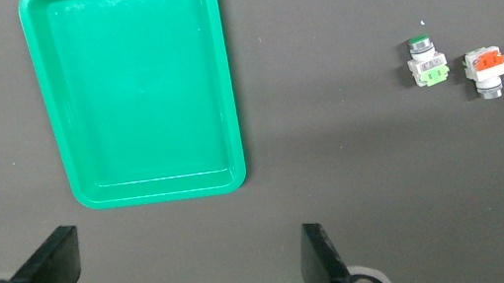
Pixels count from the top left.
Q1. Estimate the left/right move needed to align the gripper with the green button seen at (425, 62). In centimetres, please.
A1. 28.1 cm right

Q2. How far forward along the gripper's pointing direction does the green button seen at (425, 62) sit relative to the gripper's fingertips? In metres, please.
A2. 0.336 m

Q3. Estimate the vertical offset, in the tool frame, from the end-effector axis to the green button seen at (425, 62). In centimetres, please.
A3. 8.9 cm up

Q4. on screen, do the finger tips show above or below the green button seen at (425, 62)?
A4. below

